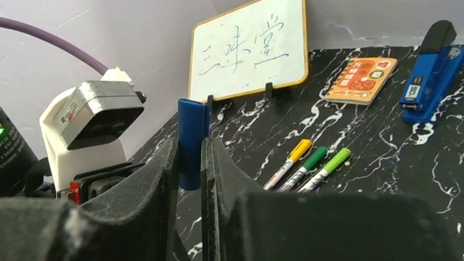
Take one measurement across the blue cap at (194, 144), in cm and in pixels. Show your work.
Real size: about 3.8 cm
Endpoints: (194, 101), (194, 189)
Apparent size = 189 - 101 = 88 px
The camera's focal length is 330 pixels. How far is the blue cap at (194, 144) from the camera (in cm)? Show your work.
Distance = focal length * real size / apparent size = 330 * 3.8 / 88 = 14.2 cm
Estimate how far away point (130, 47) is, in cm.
80.0
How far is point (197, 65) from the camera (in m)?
0.789
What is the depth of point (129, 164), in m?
0.237
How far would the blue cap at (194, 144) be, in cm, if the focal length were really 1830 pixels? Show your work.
Distance = focal length * real size / apparent size = 1830 * 3.8 / 88 = 79.0 cm
